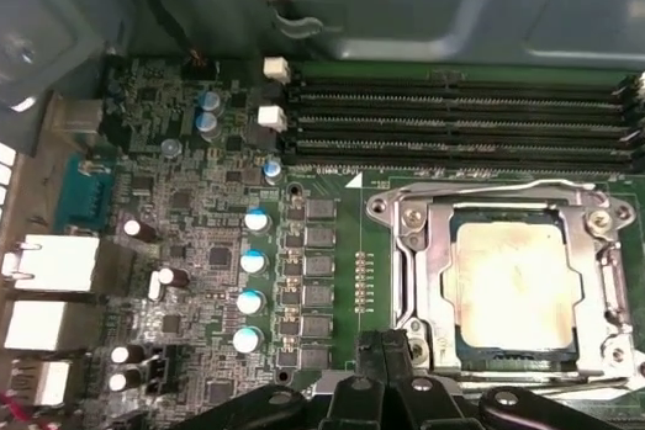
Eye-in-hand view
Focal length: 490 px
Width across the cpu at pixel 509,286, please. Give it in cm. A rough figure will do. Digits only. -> 5
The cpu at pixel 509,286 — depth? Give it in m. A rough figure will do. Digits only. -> 0.17
